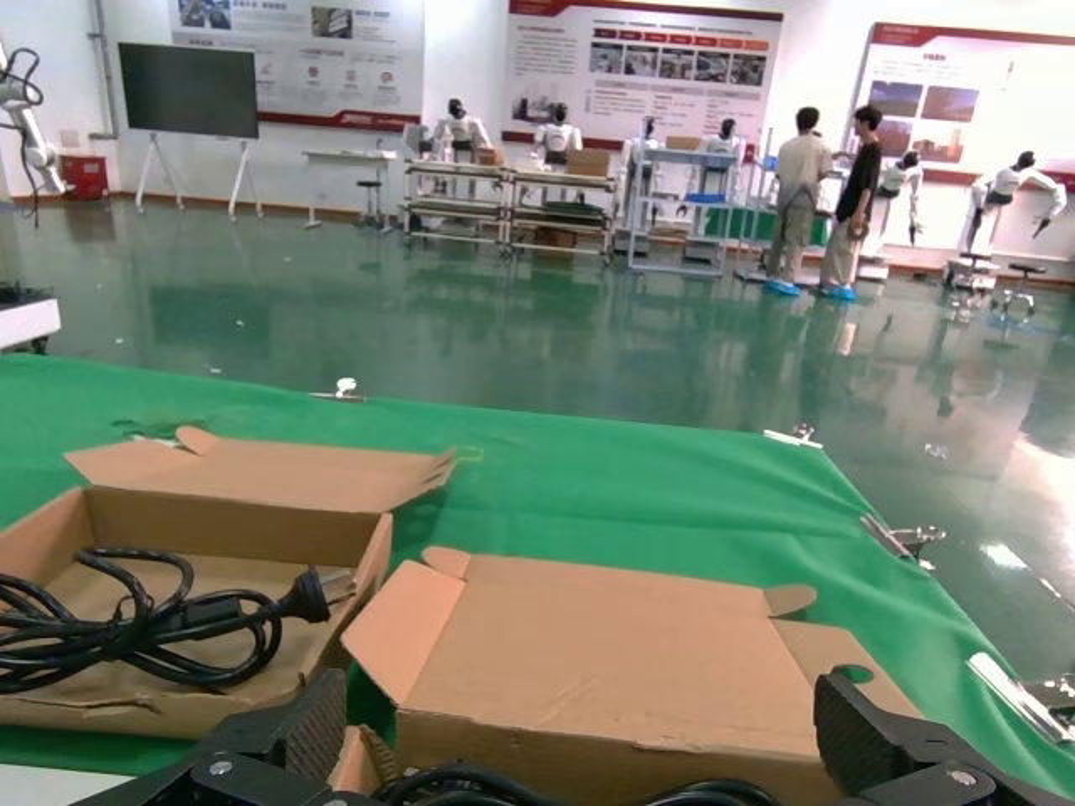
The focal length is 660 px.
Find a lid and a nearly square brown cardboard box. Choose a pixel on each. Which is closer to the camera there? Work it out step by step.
Lid: pixel (281, 474), depth ≈ 61.6 cm
Nearly square brown cardboard box: pixel (595, 684), depth ≈ 38.1 cm
Depths: 38.1 < 61.6
Closer to the camera: nearly square brown cardboard box
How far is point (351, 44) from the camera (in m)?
5.97
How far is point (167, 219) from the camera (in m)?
6.18
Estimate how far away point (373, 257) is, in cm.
563.5
